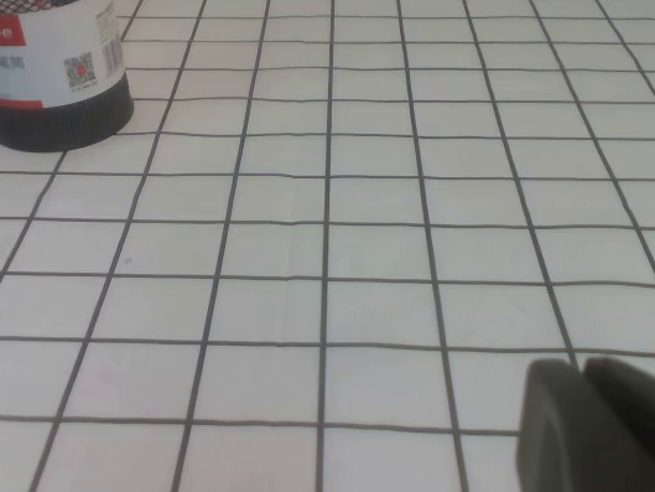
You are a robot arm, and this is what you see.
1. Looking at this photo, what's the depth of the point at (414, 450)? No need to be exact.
10 in
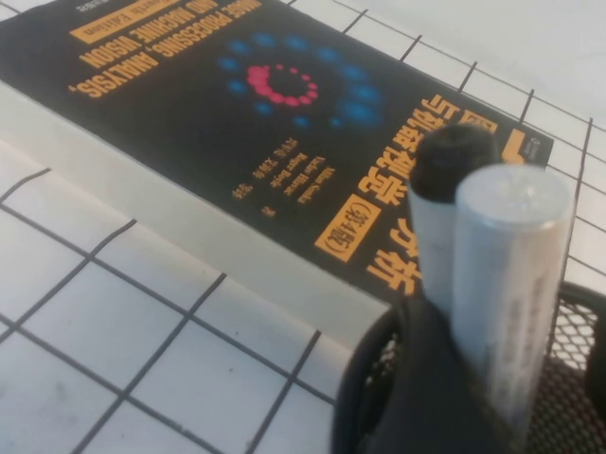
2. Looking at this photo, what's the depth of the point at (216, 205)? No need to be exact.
9 in
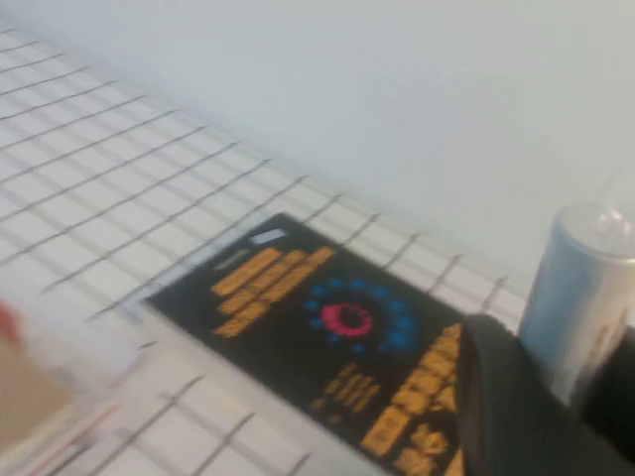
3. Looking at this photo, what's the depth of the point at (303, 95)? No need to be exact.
26 in
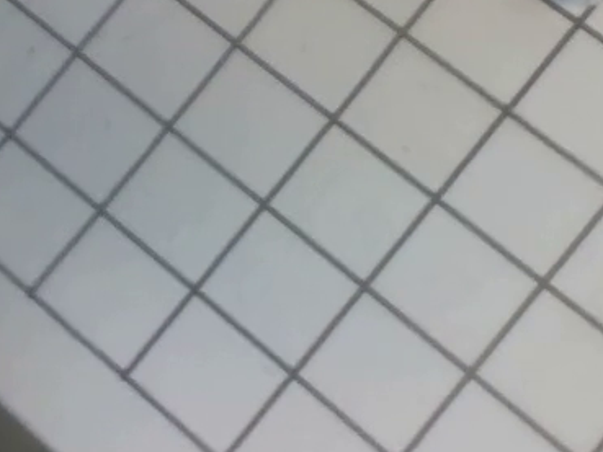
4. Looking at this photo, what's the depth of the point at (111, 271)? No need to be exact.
14 in
